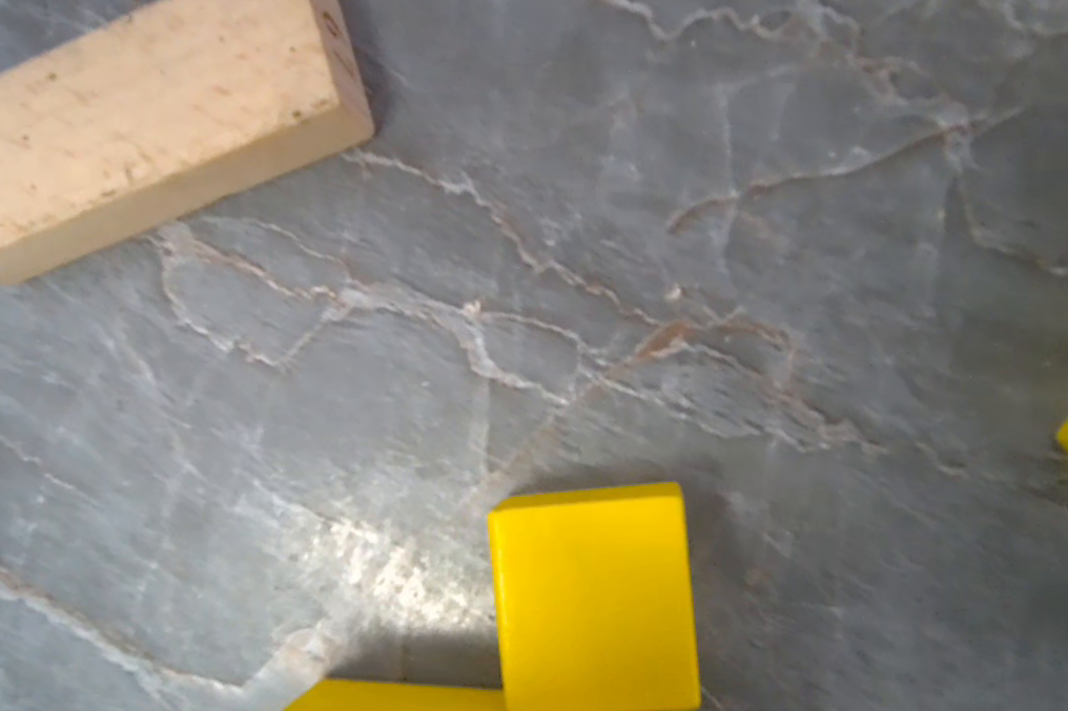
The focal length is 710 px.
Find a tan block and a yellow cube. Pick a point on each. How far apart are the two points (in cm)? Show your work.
Tan block: at (203, 95), depth ≈ 10.9 cm
Yellow cube: at (595, 615), depth ≈ 10.4 cm
Offset across the image ≈ 9.5 cm
Depth offset = 10.9 - 10.4 = 0.5 cm
Distance = √(offset across the image² + depth offset²) = √(9.5² + 0.5²) = 9.5 cm
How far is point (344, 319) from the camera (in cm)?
12.3
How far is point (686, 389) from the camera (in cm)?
11.6
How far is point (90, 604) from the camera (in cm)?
13.4
